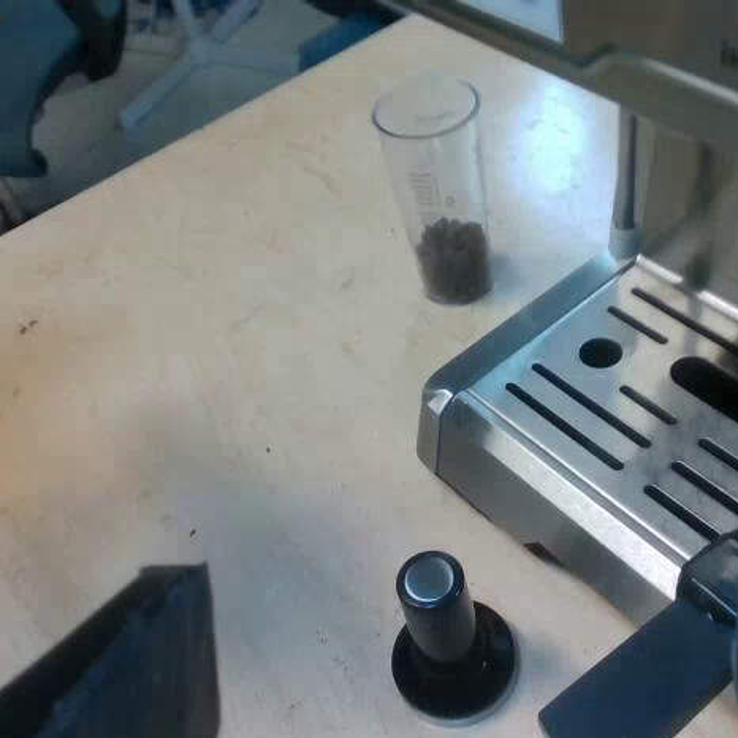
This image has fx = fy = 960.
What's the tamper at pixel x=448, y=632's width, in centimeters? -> Around 4.6 cm
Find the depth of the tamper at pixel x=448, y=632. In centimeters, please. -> Around 35.5 cm
